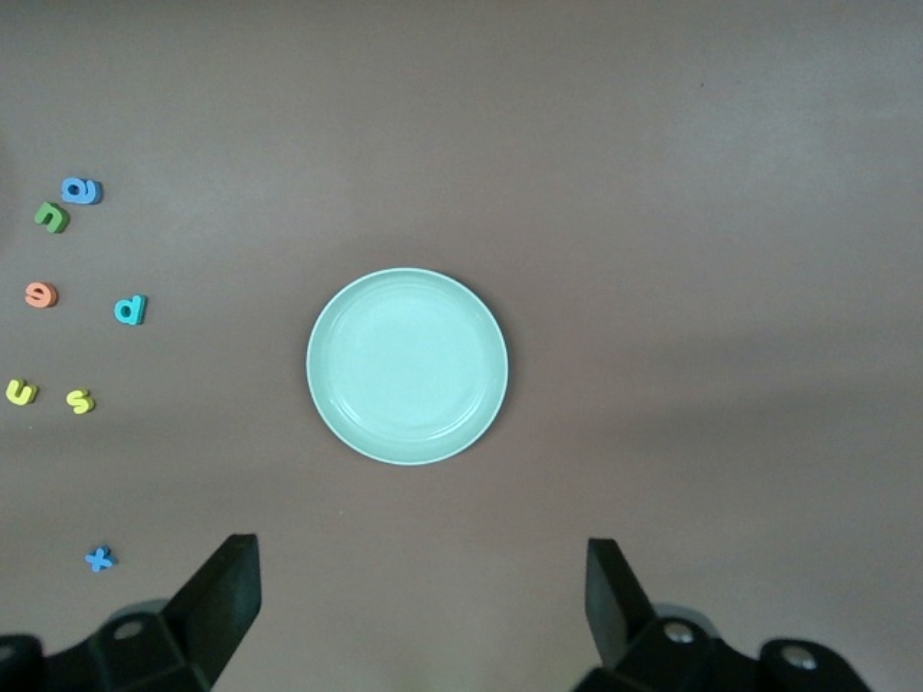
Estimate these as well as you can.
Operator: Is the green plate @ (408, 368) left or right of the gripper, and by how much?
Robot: 4.3cm left or so.
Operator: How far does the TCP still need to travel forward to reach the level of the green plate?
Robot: About 40.8cm, forward only.
